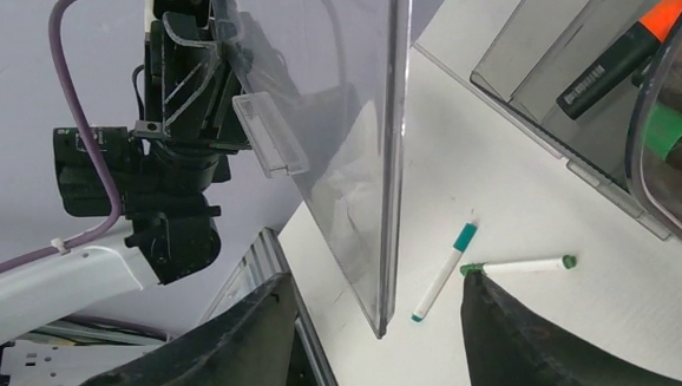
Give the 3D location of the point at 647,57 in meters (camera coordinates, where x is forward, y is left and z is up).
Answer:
(0.314, -0.196, 0.087)

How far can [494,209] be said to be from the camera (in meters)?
0.524

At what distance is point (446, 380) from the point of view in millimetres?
497

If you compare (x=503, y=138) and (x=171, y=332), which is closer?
(x=503, y=138)

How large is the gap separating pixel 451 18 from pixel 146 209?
1.573ft

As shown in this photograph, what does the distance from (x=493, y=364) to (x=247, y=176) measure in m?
0.747

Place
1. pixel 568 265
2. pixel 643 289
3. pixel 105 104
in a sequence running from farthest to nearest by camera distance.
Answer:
pixel 105 104, pixel 568 265, pixel 643 289

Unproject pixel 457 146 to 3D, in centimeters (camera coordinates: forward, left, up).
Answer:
(60.0, -13.9, 5.4)

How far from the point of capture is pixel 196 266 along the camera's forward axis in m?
0.464

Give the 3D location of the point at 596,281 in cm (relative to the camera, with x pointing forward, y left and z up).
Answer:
(41.4, -21.8, -7.5)

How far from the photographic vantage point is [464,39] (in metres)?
0.658

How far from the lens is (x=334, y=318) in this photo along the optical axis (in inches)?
26.24

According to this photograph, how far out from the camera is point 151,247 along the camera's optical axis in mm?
443

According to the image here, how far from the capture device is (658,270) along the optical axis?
0.378 meters

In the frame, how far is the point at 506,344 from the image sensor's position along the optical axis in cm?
8.6

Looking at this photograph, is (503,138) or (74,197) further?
(503,138)

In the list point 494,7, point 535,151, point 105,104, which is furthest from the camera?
point 105,104

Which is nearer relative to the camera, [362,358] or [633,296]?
[633,296]

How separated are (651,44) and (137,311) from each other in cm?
86.5

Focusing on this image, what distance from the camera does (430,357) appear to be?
52.4 cm

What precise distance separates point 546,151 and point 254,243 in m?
0.545

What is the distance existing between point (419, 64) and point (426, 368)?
410mm

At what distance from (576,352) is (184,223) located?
0.397 m
